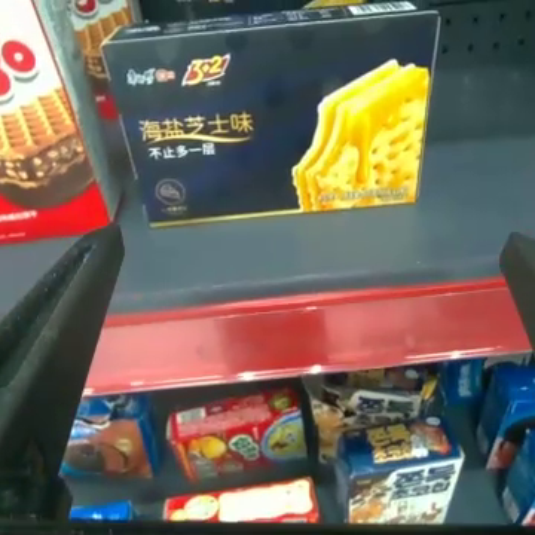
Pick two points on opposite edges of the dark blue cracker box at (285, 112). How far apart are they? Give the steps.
Real size: about 16.0 cm
Opposite edges: (124, 127), (429, 100)
Size in the image = sqrt((429 - 124)^2 + (127 - 100)^2) = 306 px
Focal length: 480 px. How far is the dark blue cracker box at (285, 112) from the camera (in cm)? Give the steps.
Distance = focal length * real size / size in the image = 480 * 16.0 / 306 = 25.1 cm
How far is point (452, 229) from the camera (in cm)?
26.6
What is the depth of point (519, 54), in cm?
46.4
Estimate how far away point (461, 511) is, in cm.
53.3
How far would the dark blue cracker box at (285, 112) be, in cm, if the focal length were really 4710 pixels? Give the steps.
Distance = focal length * real size / size in the image = 4710 * 16.0 / 306 = 246.3 cm
